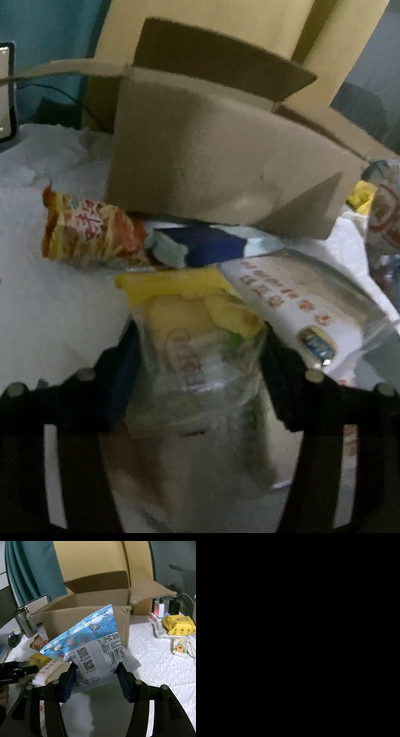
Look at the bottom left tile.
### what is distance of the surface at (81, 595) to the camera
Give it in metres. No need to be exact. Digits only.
0.42

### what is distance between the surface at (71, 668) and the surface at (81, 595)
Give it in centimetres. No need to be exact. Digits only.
41

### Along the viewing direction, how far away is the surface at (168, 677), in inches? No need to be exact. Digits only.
6

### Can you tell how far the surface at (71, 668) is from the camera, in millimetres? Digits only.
96

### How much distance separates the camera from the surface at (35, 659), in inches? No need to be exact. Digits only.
8

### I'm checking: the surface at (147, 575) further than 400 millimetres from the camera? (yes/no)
no

